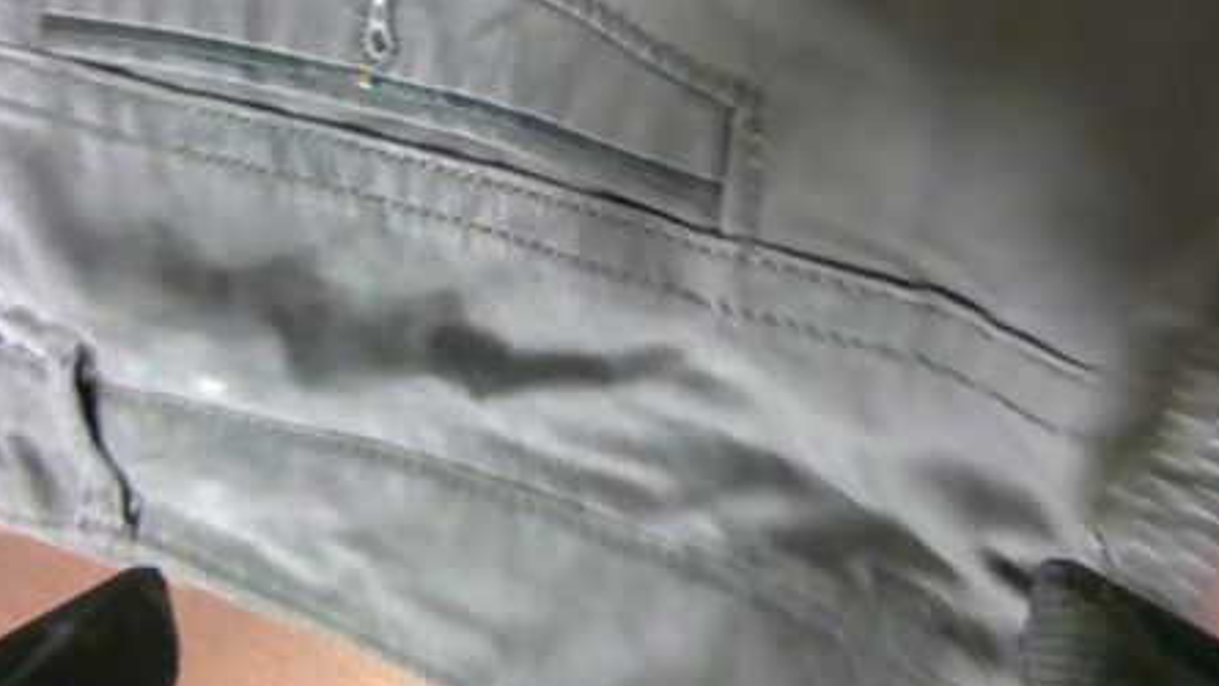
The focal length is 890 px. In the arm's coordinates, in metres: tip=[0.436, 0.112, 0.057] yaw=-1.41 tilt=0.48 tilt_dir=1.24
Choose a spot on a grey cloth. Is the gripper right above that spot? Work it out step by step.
Grey cloth: at (641, 223)
Going straight down, the gripper lands at: (752, 447)
Error right in the picture: about -0.019 m
Error up in the picture: about 0.039 m
Picture right, in the arm's axes = (cos(yaw), sin(yaw)) = (cos(-1.41), sin(-1.41)) = (0.160, -0.987)
Picture up, in the arm's axes = (-sin(yaw), cos(yaw)) = (0.987, 0.160)
Move = error right * picture right + error up * picture up = -0.019 * (0.160, -0.987) + 0.039 * (0.987, 0.160) = (0.035, 0.025) m
Goal = tip + move = (0.436, 0.112) + (0.035, 0.025) = (0.471, 0.137) m
Length of the move = sqrt(0.035^2 + 0.025^2) = 0.043 m
Lined up (within 0.02 m)? 0.043 >= 0.02, so no
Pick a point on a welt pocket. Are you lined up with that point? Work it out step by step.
Welt pocket: at (341, 15)
Going straight down, the gripper lands at: (752, 447)
Error right in the picture: about -0.072 m
Error up in the picture: about 0.073 m
Picture right, in the arm's axes = (cos(yaw), sin(yaw)) = (cos(-1.41), sin(-1.41)) = (0.160, -0.987)
Picture up, in the arm's axes = (-sin(yaw), cos(yaw)) = (0.987, 0.160)
Move = error right * picture right + error up * picture up = -0.072 * (0.160, -0.987) + 0.073 * (0.987, 0.160) = (0.061, 0.083) m
Goal = tip + move = (0.436, 0.112) + (0.061, 0.083) = (0.497, 0.195) m
Length of the move = sqrt(0.061^2 + 0.083^2) = 0.103 m
Lined up (within 0.02 m)? 0.103 >= 0.02, so no
